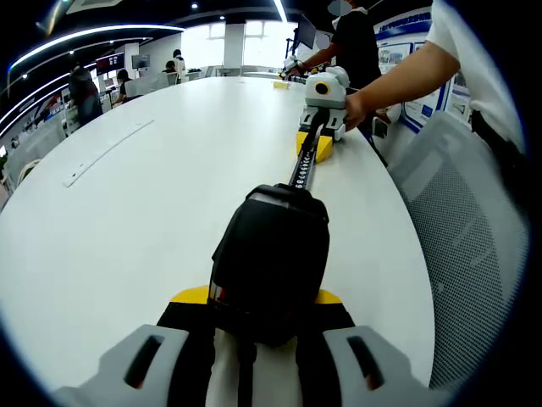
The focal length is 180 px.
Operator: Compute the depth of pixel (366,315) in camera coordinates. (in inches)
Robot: ~4.4 in
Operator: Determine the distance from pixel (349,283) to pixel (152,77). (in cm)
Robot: ~208.4 cm
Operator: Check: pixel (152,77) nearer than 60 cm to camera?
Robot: No
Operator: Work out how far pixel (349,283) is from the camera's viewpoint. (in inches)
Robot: ~5.3 in
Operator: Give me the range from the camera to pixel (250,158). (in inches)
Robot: ~10.1 in
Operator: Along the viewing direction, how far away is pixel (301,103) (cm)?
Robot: ~63.1 cm
